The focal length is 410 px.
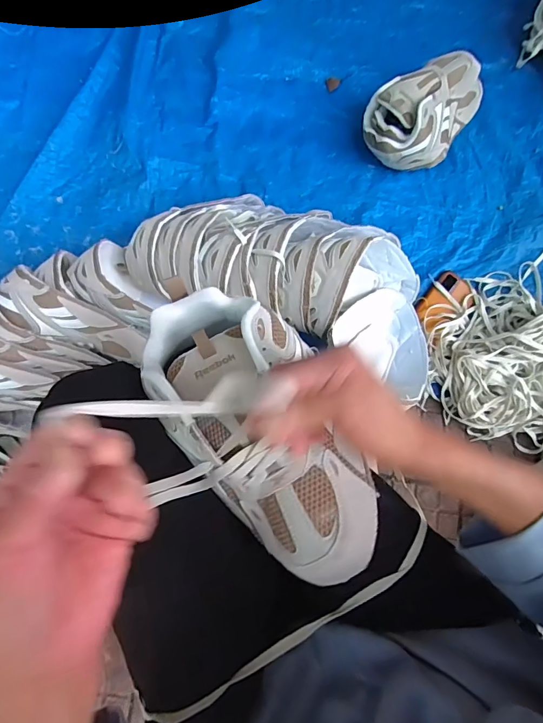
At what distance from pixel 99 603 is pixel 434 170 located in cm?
87.4

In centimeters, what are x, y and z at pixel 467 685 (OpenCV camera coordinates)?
(13.2, 21.9, 28.0)

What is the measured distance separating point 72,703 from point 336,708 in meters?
0.199

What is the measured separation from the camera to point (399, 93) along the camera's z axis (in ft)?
2.321

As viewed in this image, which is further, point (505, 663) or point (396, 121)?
point (396, 121)

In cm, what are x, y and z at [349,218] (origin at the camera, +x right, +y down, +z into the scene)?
(14.7, -27.1, 78.4)

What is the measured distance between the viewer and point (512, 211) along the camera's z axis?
0.795m

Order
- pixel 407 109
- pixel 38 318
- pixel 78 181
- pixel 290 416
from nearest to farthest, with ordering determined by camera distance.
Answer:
1. pixel 290 416
2. pixel 38 318
3. pixel 407 109
4. pixel 78 181

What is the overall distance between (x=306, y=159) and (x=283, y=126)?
8.5 centimetres

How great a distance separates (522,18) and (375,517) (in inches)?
41.45

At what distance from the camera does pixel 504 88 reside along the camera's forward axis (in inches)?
32.42

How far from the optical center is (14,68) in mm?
812

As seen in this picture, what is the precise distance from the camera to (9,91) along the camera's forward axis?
2.618 ft

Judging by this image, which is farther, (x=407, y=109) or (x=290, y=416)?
(x=407, y=109)

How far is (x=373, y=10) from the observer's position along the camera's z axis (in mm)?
868

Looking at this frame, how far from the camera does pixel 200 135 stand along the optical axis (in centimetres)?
81.3

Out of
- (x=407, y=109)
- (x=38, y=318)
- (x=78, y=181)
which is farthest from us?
(x=78, y=181)

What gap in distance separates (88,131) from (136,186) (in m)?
0.148

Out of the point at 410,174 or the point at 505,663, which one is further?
the point at 410,174

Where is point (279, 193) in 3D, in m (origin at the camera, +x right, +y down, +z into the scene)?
(0.016, -0.320, 0.788)

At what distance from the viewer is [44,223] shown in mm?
752

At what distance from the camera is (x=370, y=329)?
70.3 cm

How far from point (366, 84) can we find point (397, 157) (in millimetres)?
208
